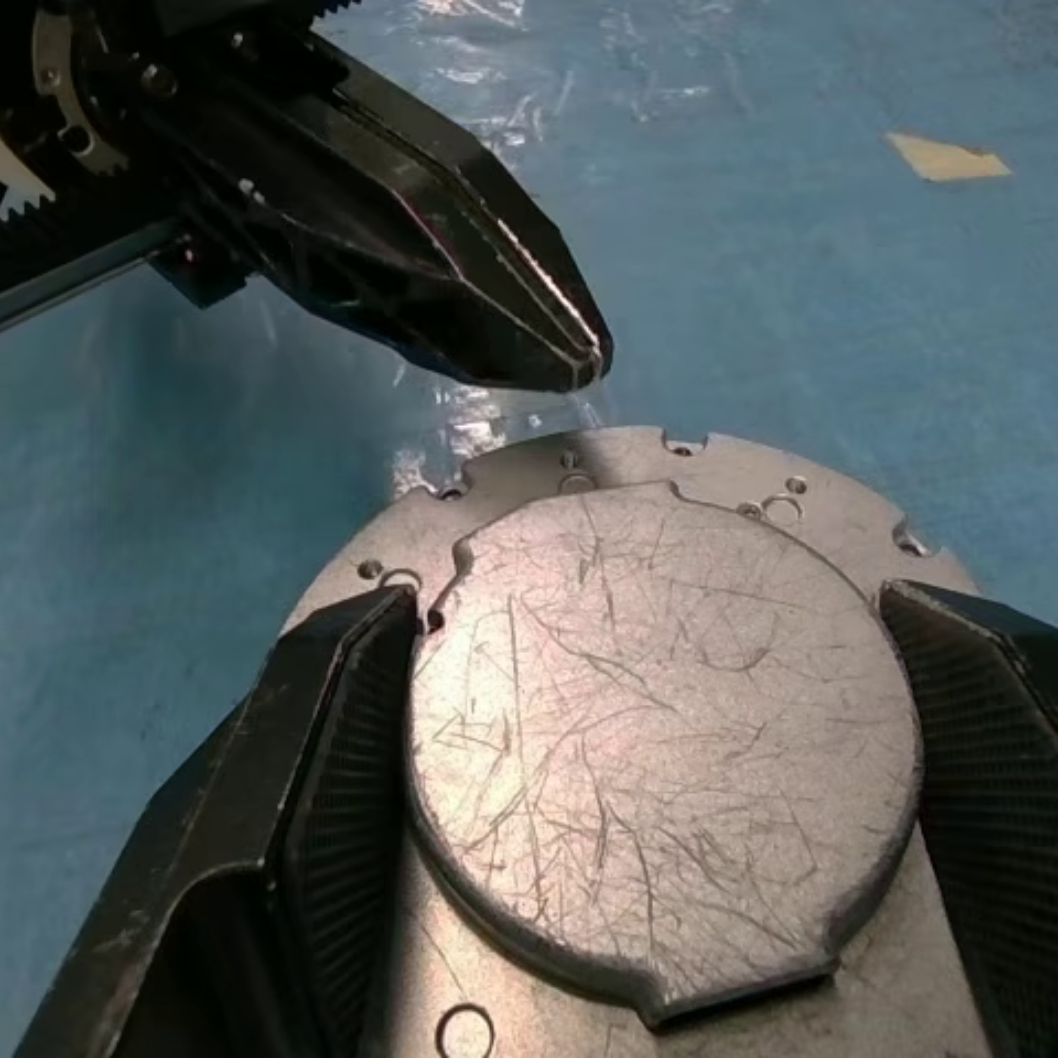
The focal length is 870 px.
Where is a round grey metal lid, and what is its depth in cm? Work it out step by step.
Position in the image: (664, 732)
Opposite edges: (418, 664), (903, 845)
Apparent size = sqrt((903 - 418)^2 + (845 - 664)^2) = 518 px
Physical size: about 5.0 cm
Distance from the camera = focal length * physical size / apparent size = 870 * 5.0 / 518 = 8.4 cm
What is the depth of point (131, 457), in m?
0.189
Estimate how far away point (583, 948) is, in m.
0.072
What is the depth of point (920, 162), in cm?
24.2
